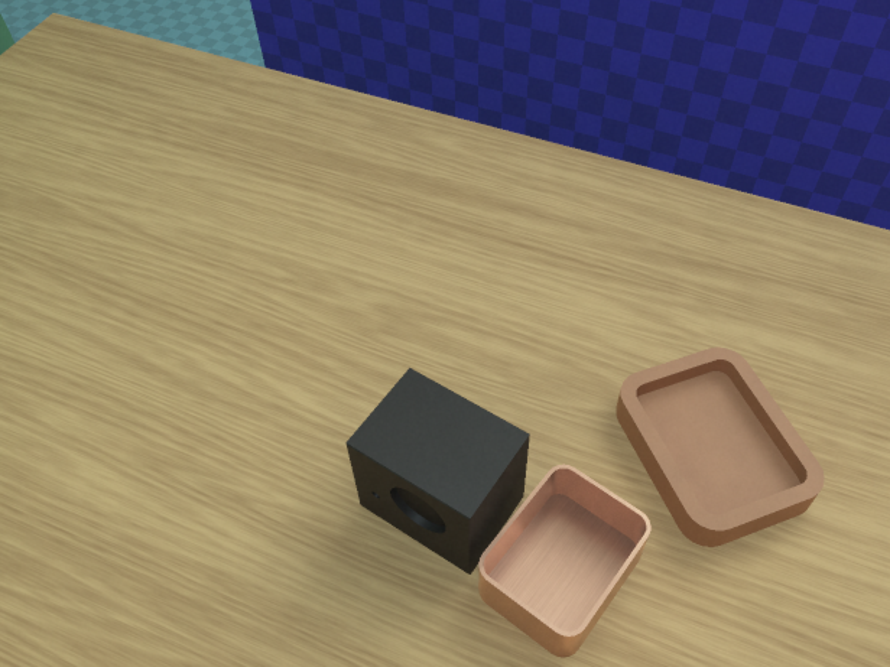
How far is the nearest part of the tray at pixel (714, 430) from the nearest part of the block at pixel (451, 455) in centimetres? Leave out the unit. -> 6.0
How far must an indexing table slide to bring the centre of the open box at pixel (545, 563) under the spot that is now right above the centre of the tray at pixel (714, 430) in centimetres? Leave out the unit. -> 9.7
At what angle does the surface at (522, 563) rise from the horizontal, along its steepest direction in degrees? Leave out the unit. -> 0
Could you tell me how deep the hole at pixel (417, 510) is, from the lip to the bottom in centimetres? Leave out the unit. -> 0.4
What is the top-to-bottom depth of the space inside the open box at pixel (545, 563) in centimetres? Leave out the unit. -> 2.5
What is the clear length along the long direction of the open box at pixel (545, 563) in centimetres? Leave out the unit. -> 6.1
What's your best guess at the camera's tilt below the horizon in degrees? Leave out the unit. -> 53
